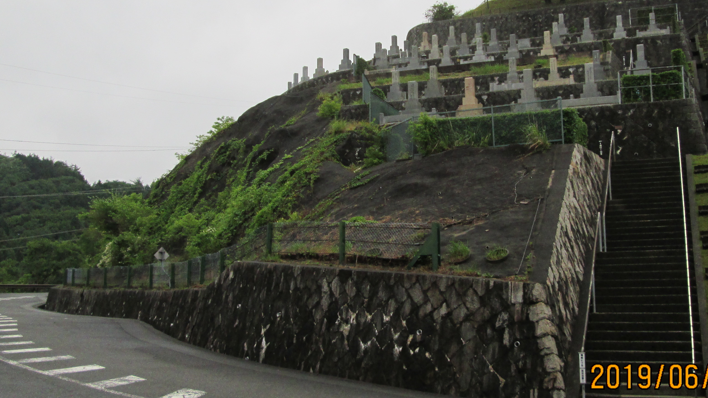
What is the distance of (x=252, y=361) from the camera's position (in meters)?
16.6

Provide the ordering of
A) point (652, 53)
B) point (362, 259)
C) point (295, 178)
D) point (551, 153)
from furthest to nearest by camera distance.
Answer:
point (652, 53) → point (295, 178) → point (551, 153) → point (362, 259)

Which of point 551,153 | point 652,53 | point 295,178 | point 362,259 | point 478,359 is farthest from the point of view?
point 652,53

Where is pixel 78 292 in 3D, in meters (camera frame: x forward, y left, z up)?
(34.98, 12.89, -4.36)

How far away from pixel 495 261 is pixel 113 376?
709 cm

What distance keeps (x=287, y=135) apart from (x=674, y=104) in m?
16.4

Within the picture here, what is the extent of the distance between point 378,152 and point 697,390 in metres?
13.8

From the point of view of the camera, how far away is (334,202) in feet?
71.3

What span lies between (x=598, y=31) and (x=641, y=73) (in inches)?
605

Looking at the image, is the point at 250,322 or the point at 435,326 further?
the point at 250,322

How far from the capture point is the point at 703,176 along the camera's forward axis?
18919mm

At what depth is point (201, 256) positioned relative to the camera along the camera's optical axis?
76.9 feet

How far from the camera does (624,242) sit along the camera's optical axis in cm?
1690

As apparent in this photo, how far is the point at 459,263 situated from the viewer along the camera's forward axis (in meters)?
14.3

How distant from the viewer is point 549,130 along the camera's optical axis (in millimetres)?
19705

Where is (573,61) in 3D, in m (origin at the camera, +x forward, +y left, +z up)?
(31.83, -9.79, 6.14)

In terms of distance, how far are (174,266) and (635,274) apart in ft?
50.8

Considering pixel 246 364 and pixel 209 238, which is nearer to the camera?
pixel 246 364

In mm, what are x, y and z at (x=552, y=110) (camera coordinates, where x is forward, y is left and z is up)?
(19661, -5448, 2425)

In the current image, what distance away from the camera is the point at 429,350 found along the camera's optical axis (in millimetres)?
13189

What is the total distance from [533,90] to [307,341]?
1493 centimetres

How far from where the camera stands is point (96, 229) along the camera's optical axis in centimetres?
4026

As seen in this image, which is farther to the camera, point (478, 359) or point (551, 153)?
point (551, 153)
